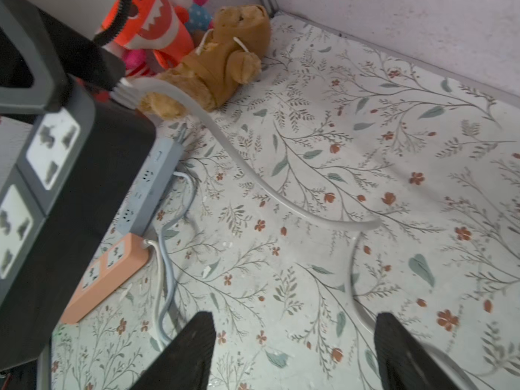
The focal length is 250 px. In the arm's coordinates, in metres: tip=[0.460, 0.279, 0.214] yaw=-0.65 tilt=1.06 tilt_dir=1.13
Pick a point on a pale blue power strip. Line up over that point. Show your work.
Pale blue power strip: pixel (153, 178)
Where the gripper would land: (363, 344)
Offset right in the image ≈ -0.326 m
Offset up in the image ≈ 0.232 m
Image right, in the arm's axes = (cos(yaw), sin(yaw)) = (cos(-0.65), sin(-0.65)) = (0.796, -0.605)
Image up, in the arm's axes = (-sin(yaw), cos(yaw)) = (0.605, 0.796)
Move = offset right × image right + offset up × image up = -0.326 × (0.796, -0.605) + 0.232 × (0.605, 0.796) = (-0.119, 0.382) m
Goal = tip + move = (0.460, 0.279) + (-0.119, 0.382) = (0.341, 0.661) m
Distance to move = √((-0.119)² + 0.382²) = 0.400 m
Lined up already (within 0.02 m)? 0.400 ≥ 0.02, so no
